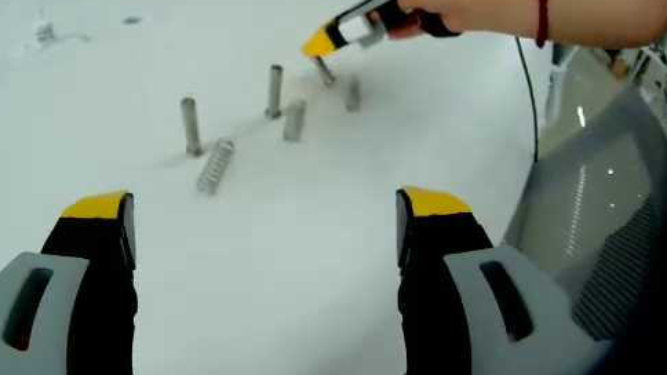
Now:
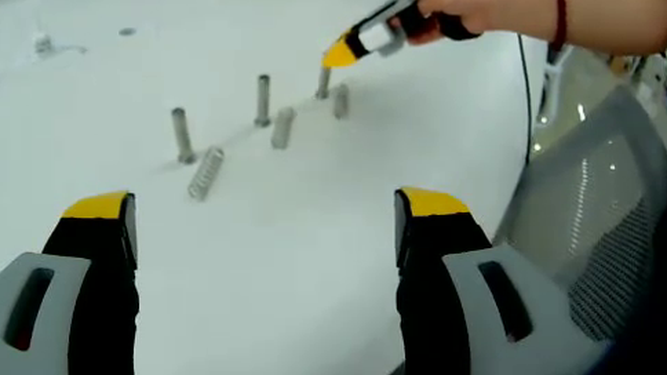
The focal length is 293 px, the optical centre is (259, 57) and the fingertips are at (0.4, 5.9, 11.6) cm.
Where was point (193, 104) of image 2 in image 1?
[202, 94]
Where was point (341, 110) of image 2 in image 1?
[352, 104]
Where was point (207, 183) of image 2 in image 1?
[216, 177]
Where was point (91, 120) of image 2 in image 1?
[94, 111]
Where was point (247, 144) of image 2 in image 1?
[258, 136]
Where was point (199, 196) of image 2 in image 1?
[208, 190]
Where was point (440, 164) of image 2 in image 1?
[450, 161]
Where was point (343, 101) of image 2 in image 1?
[355, 94]
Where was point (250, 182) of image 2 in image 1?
[261, 176]
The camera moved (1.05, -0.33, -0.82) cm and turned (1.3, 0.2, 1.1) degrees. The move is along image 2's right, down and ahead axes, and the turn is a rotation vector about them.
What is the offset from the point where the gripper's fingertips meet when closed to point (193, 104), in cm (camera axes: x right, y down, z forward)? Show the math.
Same point in image 1: (202, 94)
Lens distortion: small
With the camera's turn undone = (202, 94) rotated by (-1.3, -0.2, -1.1) degrees = (202, 102)
Disparity in x = 202 − 193 = 9 px, too small to triangulate
Depth by eye ≈ 33.8 cm
Right of the camera ≈ -7.9 cm
Down from the camera ≈ 5.6 cm
Offset = (right, down, depth) − fingertips = (-7.9, 5.6, 33.8) − (0.4, 5.9, 11.6) = (-8.3, -0.3, 22.2) cm
Is that point where the fingertips would close? no
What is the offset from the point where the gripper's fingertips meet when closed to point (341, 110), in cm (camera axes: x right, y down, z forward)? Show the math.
Same point in image 1: (352, 104)
Lens distortion: too large to triangulate
Depth by eye ≈ 31.9 cm
Right of the camera ≈ 9.2 cm
Down from the camera ≈ 6.1 cm
Offset = (right, down, depth) − fingertips = (9.2, 6.1, 31.9) − (0.4, 5.9, 11.6) = (8.8, 0.2, 20.3) cm
Is that point where the fingertips would close? no
